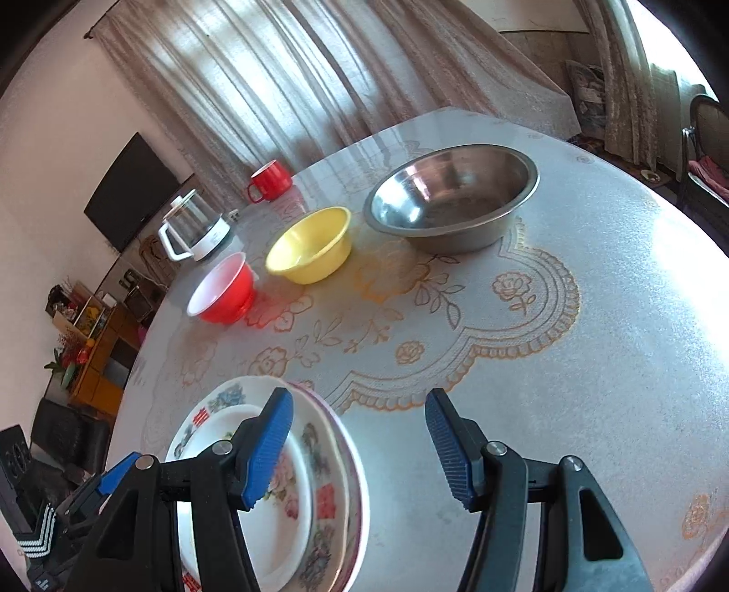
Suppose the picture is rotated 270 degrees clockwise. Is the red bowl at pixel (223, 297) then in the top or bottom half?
Bottom.

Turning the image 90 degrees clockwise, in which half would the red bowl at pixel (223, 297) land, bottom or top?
Top.

